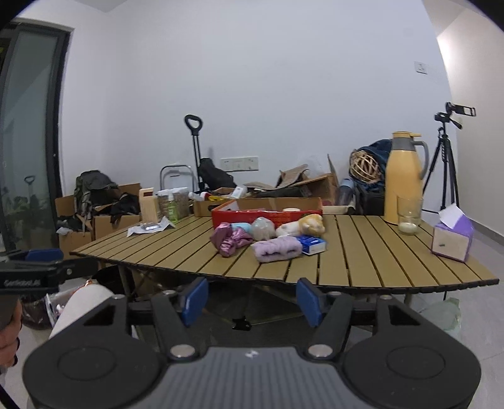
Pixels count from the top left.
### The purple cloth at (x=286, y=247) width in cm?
4.5 cm

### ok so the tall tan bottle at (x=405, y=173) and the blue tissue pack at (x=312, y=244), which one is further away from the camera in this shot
the tall tan bottle

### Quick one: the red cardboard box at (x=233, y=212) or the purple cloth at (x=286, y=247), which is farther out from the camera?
the red cardboard box

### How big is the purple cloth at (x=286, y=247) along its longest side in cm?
10.1 cm

